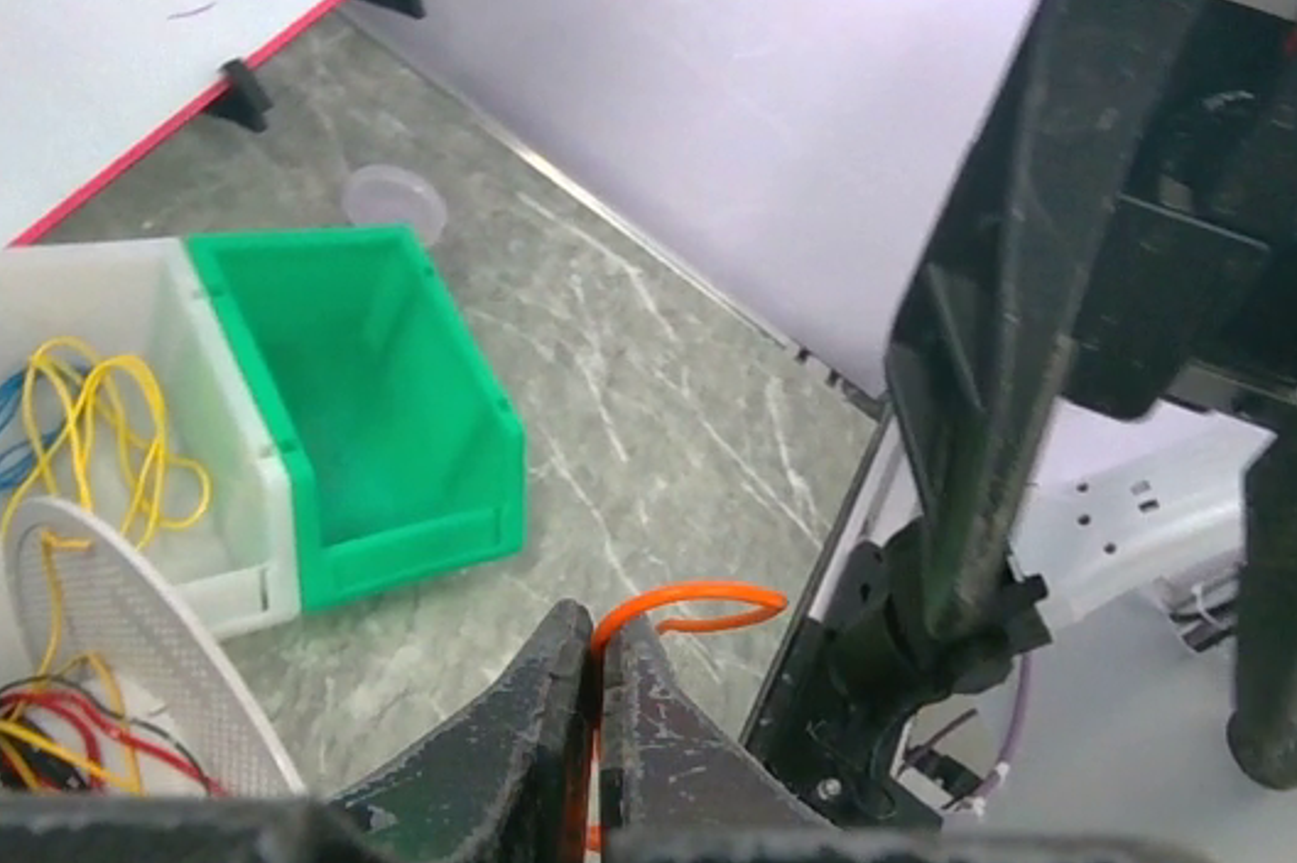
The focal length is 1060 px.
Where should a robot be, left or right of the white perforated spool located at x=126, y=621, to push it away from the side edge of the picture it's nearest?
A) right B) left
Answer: B)
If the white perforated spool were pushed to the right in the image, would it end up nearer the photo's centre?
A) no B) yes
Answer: B)
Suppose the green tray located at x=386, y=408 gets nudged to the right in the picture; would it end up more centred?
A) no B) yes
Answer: B)
